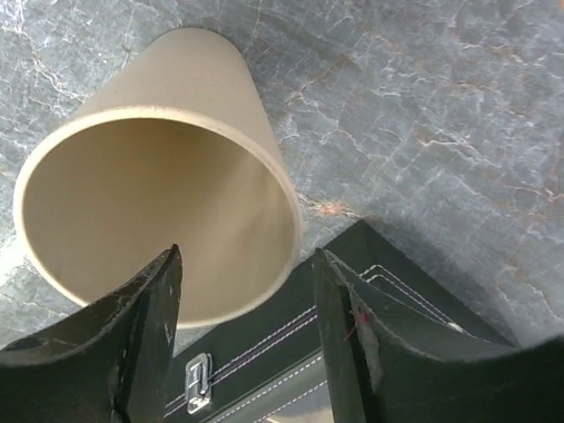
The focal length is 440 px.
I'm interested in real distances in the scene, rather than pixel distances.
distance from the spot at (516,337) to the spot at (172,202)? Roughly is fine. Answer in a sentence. They're about 14 inches apart.
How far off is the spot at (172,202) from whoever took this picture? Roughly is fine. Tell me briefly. About 8 inches from the camera.
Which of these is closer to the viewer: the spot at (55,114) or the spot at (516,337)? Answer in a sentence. The spot at (55,114) is closer.
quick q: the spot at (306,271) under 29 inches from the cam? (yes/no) yes
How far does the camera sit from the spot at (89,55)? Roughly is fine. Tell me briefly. 9 inches from the camera.
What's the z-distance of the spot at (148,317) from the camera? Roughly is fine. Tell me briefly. Maybe 4 inches.
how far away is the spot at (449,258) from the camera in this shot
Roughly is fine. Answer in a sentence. The depth is 13 inches.
